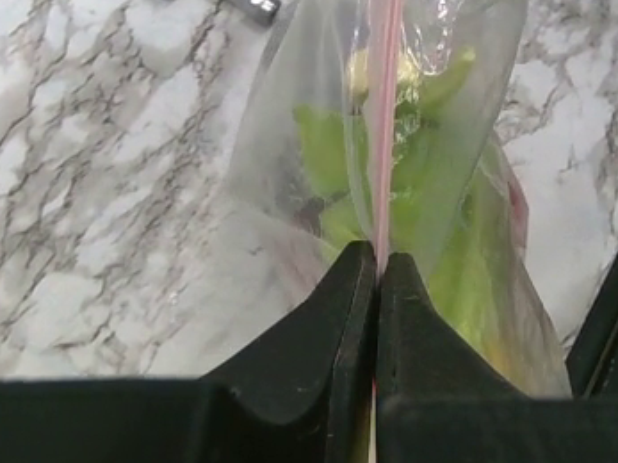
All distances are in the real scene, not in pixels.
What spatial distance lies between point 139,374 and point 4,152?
14.4 cm

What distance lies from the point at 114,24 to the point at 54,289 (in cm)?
16.6

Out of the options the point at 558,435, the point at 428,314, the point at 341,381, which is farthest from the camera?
the point at 428,314

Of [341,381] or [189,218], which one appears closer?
[341,381]

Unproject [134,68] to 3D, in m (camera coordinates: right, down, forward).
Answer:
(-0.104, -0.099, 0.433)

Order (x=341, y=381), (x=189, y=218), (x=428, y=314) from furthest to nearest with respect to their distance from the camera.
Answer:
(x=189, y=218), (x=428, y=314), (x=341, y=381)

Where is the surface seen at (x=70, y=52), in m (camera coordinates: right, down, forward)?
(-0.140, -0.107, 0.428)

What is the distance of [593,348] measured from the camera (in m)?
0.440

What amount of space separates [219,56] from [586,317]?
0.959 feet

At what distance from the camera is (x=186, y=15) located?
45.0cm

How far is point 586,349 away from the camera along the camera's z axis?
439 mm

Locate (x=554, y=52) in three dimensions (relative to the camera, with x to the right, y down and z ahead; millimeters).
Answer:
(185, -135, 501)

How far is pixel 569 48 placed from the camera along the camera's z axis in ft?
1.657

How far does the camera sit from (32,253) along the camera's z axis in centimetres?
39.3

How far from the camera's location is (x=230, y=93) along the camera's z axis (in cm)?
44.1

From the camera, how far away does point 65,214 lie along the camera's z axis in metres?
0.401

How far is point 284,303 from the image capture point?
41.0 cm

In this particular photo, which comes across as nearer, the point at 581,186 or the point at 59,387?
the point at 59,387

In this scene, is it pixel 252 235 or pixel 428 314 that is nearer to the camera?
pixel 428 314

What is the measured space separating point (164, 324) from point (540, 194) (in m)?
0.256

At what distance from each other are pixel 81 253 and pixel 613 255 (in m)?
0.338

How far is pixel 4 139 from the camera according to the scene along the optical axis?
0.407m

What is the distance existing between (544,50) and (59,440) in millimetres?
522
